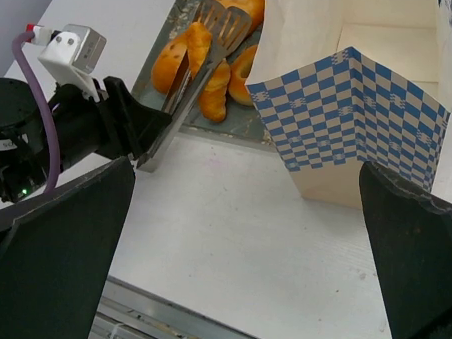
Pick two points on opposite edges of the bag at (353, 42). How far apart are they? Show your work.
True size ~ 12.5 cm
Endpoints: (260, 41), (450, 44)
Size in the image = sqrt((450 - 260)**2 + (44 - 41)**2) = 190 px
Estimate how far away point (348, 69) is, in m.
0.271
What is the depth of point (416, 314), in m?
0.097
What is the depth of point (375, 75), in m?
0.254
